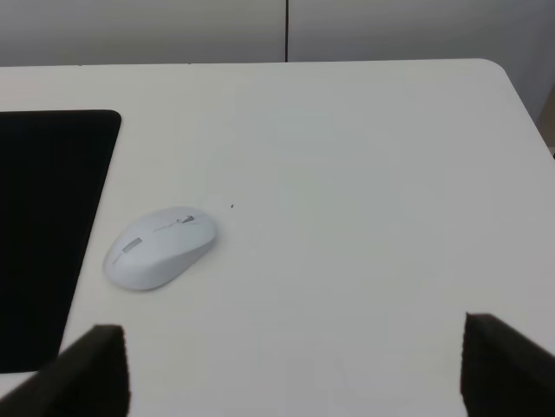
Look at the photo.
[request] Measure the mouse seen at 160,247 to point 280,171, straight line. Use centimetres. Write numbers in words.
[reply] fifteen centimetres
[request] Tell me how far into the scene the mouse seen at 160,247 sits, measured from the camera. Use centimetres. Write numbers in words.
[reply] forty-five centimetres
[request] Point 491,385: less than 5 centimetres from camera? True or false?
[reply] false
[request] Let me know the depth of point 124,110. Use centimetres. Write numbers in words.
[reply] fifty-nine centimetres
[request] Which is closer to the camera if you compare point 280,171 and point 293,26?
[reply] point 280,171
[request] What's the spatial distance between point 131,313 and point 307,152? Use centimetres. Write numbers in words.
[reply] twenty-four centimetres
